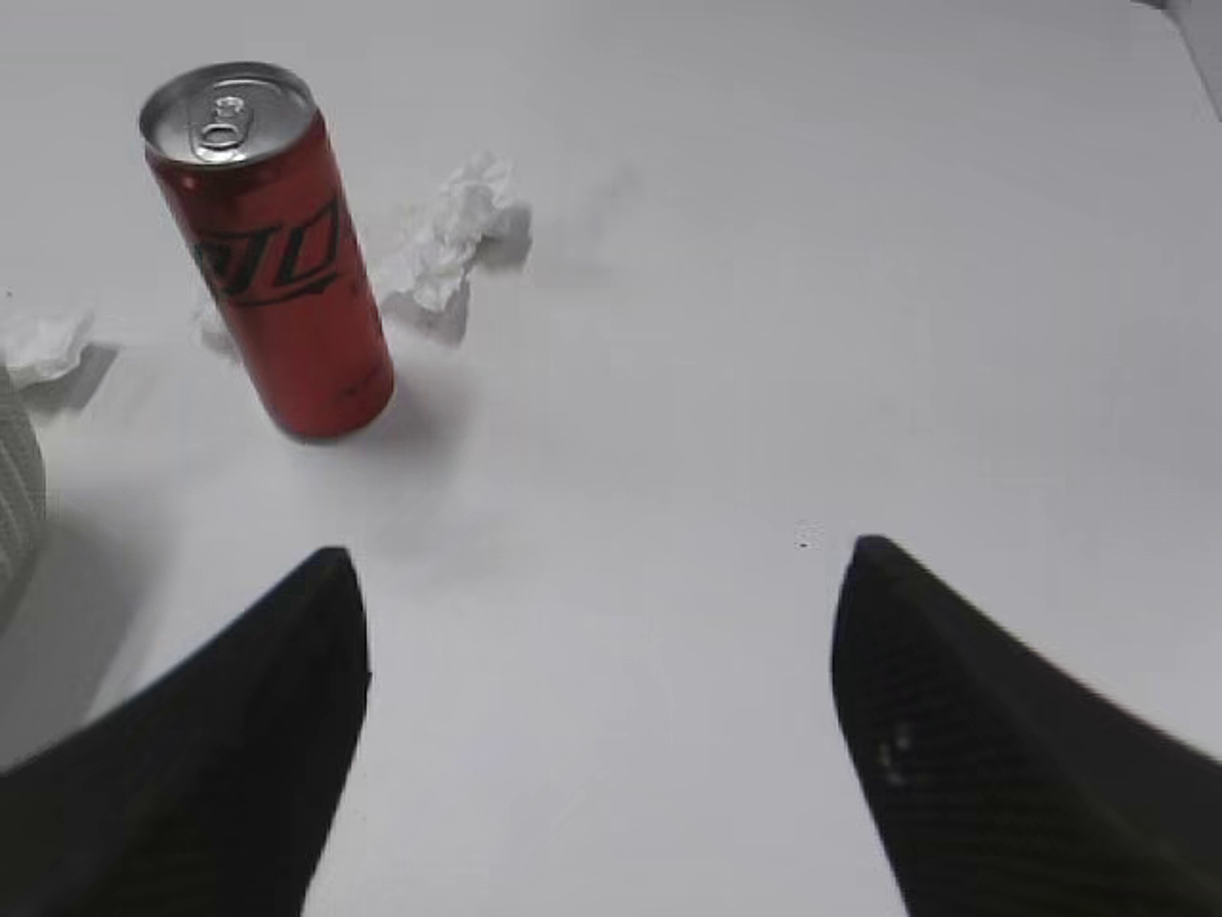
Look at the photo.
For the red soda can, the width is fifty-two millimetres.
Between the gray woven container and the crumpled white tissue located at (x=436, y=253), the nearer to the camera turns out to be the gray woven container.
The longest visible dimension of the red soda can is one hundred forty-two millimetres.
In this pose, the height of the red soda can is one hundred thirty-eight millimetres.
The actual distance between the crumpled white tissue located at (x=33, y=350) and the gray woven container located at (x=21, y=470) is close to ninety-seven millimetres.
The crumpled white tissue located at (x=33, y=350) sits three hundred ninety-five millimetres from the camera.
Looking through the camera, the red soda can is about two hundred eighty millimetres away.
